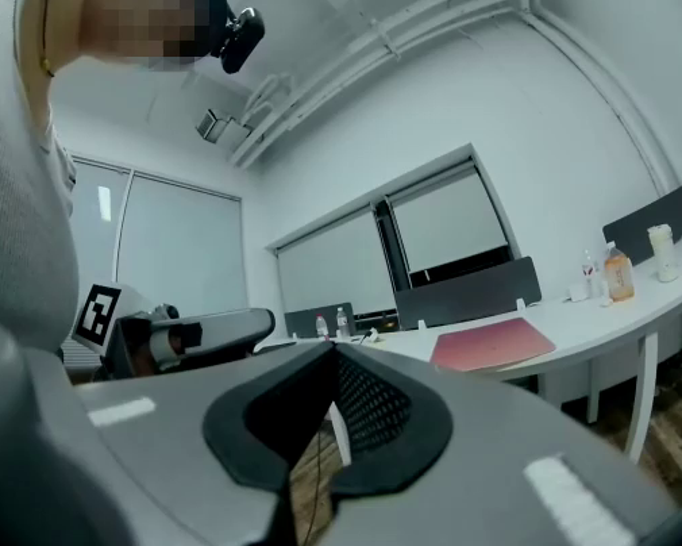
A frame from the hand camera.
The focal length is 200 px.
point column 357, row 302 observed depth:
1.64 m.
sensor-to-point column 257, row 231 distance:
2.10 m.
far object point column 322, row 161 vs point column 158, row 254:
Point column 322, row 161.
nearest pick (point column 180, row 135, point column 210, row 150):
Point column 180, row 135.
point column 324, row 246 distance from lens:
1.83 m.
